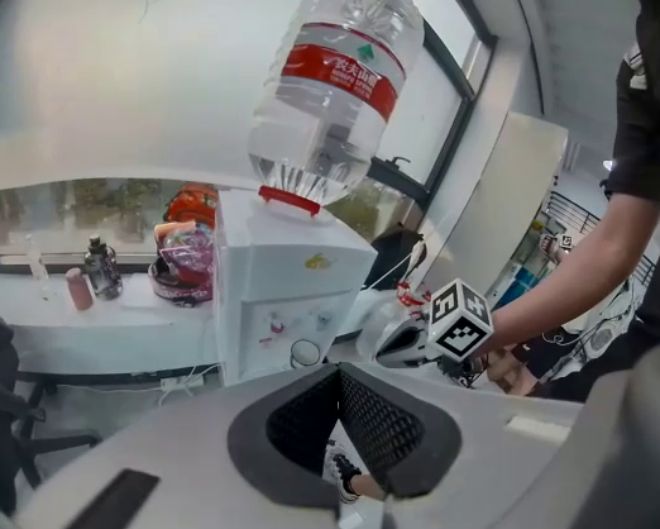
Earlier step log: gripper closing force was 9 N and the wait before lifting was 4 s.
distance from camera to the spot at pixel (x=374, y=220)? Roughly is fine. 134 centimetres
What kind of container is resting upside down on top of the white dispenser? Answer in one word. Bottle
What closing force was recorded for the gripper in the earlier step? 9 N
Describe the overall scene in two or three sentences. A dark gripper points toward a white dispenser with a large clear bottle upside down on top, in a room with big windows. Bottles and a colourful bundle sit on the ledge to the left. On the right, a person in a dark short-sleeved top reaches in near a cube with black-and-white markers.
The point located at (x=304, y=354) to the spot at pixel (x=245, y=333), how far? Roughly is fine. 22 centimetres
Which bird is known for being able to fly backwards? The hummingbird
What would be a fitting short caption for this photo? Gripper facing a water dispenser
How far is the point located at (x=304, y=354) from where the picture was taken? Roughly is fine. 51 centimetres
